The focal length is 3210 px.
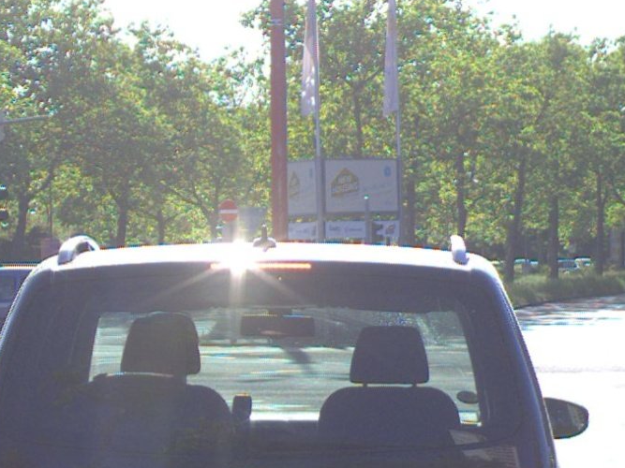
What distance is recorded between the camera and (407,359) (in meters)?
8.48

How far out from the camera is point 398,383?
8056 mm

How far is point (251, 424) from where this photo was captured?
32.1ft

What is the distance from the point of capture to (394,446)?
26.1 feet

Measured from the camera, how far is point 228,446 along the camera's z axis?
31.9 ft
